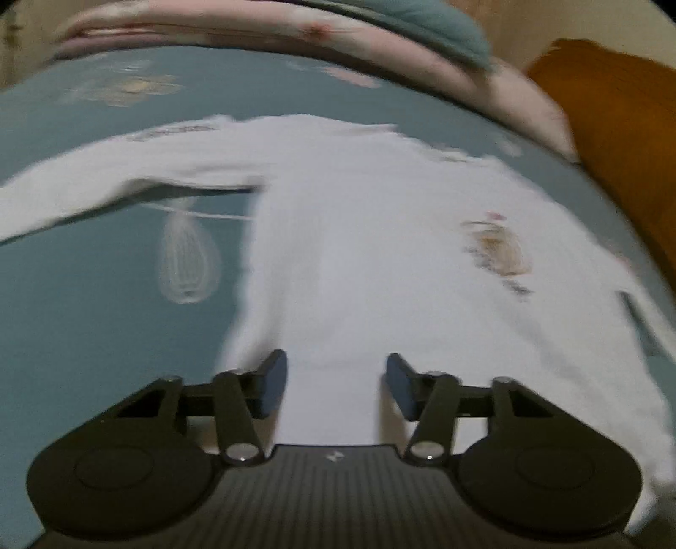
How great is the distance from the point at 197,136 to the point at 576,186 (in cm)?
88.0

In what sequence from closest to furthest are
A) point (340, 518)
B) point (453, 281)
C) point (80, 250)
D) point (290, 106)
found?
1. point (340, 518)
2. point (80, 250)
3. point (453, 281)
4. point (290, 106)

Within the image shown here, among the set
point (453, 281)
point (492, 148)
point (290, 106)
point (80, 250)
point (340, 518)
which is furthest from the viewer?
point (492, 148)

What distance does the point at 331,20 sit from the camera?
1.955ft

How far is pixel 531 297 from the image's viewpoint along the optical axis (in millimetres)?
243

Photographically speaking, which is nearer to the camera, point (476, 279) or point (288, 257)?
point (288, 257)

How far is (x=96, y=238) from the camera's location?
0.553 feet

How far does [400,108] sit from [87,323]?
59.3cm

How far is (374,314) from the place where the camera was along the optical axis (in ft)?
0.611

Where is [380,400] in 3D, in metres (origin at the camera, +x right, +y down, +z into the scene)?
(0.023, 0.059, 0.153)

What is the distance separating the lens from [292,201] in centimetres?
23.5

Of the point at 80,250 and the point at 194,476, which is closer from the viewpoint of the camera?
the point at 194,476

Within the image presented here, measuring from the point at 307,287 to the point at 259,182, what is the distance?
108mm

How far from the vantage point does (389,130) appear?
39.3cm

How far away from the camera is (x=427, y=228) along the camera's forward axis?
26.2 cm

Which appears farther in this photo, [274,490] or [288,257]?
[288,257]

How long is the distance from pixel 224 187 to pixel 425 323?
0.583ft

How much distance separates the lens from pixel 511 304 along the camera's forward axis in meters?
0.228

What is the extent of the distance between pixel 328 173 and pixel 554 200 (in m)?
0.453

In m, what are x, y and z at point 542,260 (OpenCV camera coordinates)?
(0.228, -0.027, 0.290)

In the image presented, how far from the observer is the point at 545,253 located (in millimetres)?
304

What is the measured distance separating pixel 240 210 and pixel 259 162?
6.9 cm

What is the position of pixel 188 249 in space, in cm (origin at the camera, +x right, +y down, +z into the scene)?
(-9.3, -2.3, 18.5)
